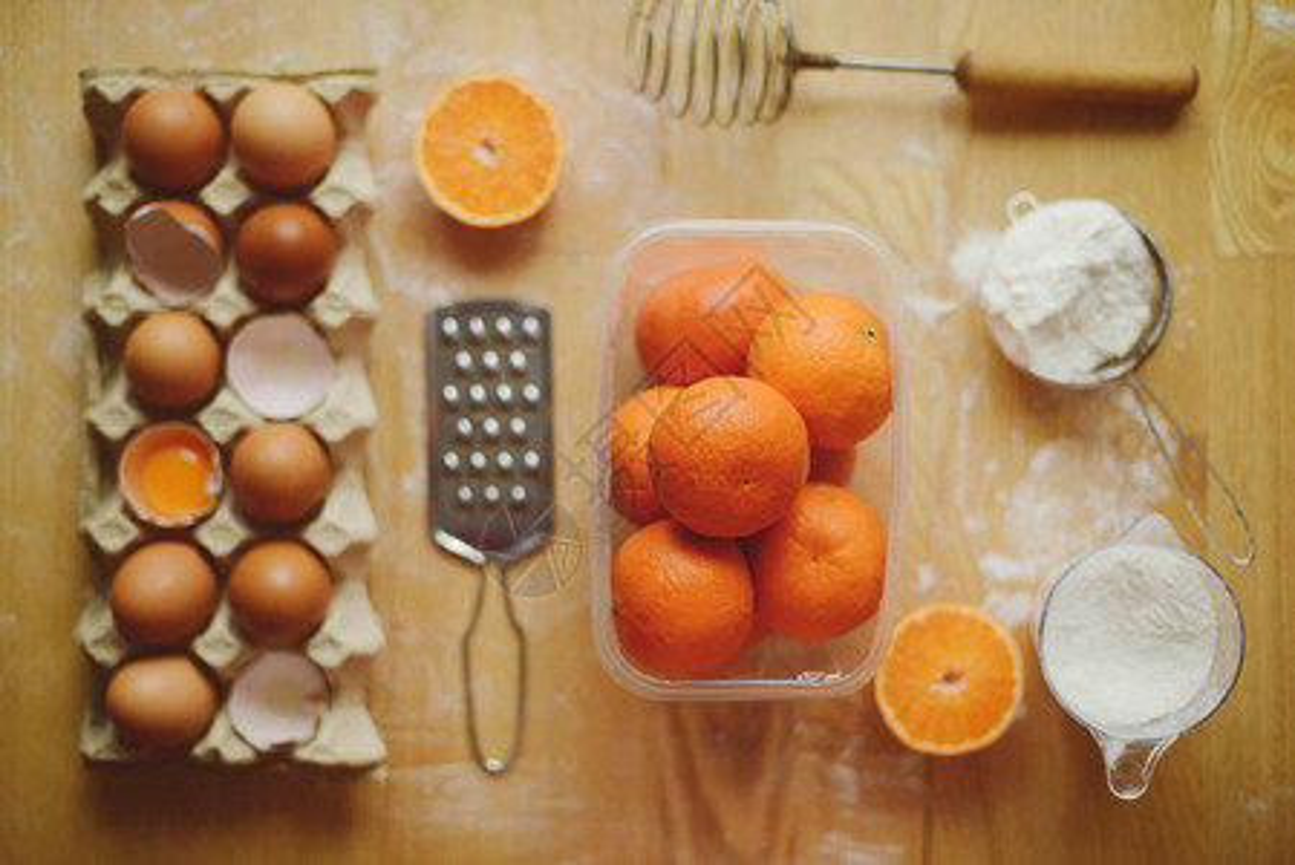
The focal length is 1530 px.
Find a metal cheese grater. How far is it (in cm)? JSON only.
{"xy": [491, 457], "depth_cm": 66.0}
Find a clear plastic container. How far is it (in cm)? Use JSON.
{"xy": [872, 457], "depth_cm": 65.0}
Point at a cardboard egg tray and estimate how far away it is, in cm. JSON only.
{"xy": [235, 416], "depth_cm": 62.9}
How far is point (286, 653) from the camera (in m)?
0.642
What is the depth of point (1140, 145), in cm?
68.6
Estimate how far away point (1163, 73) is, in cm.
67.2
